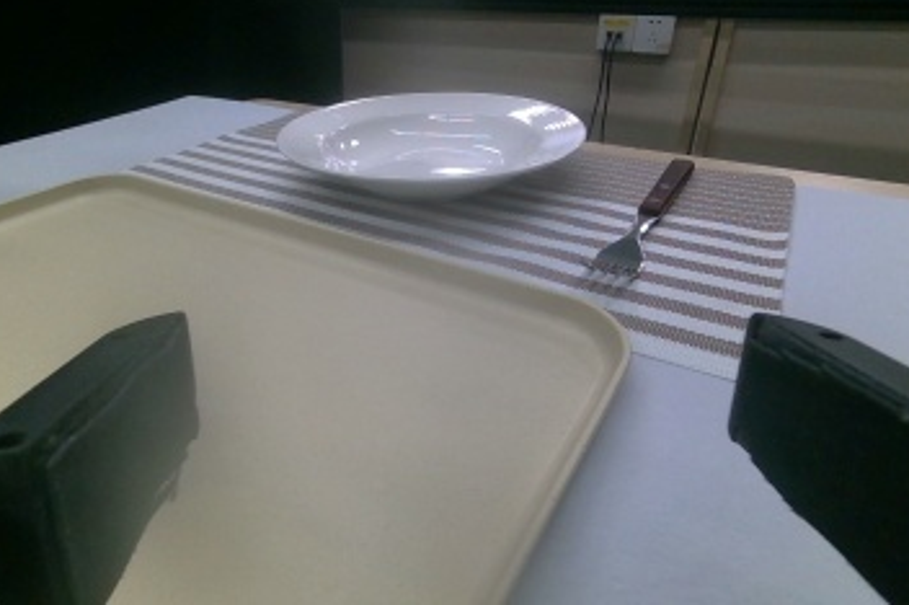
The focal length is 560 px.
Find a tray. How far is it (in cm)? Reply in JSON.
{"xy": [409, 378], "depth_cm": 21.3}
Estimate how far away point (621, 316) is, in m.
0.249
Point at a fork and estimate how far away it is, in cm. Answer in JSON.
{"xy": [621, 259], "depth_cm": 28.9}
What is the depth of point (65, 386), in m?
0.066
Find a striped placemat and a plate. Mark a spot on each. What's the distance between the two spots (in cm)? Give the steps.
Striped placemat: at (525, 228), depth: about 32.8 cm
Plate: at (435, 146), depth: about 44.3 cm
Offset across the image: about 9.2 cm
Depth offset = 44.3 - 32.8 = 11.5 cm
Distance = sqrt(offset across the image^2 + depth offset^2) = sqrt(9.2^2 + 11.5^2) = 14.7 cm
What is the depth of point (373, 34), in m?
1.612
